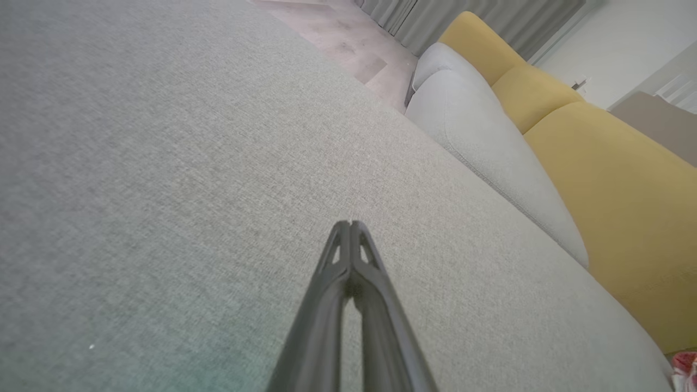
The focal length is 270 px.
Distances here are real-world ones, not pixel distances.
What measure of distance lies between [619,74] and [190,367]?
7.889 ft

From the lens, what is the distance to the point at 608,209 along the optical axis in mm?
782

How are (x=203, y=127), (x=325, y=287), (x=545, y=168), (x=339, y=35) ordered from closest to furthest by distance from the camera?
(x=325, y=287)
(x=203, y=127)
(x=545, y=168)
(x=339, y=35)

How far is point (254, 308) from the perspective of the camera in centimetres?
12.1

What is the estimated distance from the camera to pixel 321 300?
68 millimetres

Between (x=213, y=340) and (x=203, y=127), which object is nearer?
(x=213, y=340)

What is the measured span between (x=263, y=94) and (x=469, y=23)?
2.81 metres

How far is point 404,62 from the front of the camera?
254.0 centimetres

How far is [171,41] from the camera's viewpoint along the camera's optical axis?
0.20 meters

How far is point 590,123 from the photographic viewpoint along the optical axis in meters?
1.09

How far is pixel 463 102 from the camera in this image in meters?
0.88

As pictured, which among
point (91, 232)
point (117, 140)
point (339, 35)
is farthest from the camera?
point (339, 35)

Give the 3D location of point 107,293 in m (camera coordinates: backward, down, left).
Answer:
(-0.098, 0.032, 0.092)

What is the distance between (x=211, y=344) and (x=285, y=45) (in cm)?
31.5

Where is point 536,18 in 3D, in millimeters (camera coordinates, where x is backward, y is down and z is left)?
(-2664, -1983, -1956)

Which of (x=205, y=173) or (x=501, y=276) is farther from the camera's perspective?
(x=501, y=276)

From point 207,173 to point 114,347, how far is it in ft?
0.28

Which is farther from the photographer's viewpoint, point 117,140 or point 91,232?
point 117,140

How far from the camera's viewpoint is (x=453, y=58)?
178.1cm

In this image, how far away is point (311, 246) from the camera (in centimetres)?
15.2

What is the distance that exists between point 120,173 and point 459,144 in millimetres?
619

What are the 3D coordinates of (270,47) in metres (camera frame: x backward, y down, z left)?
(-0.277, -0.169, 0.082)

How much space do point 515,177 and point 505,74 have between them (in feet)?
7.11
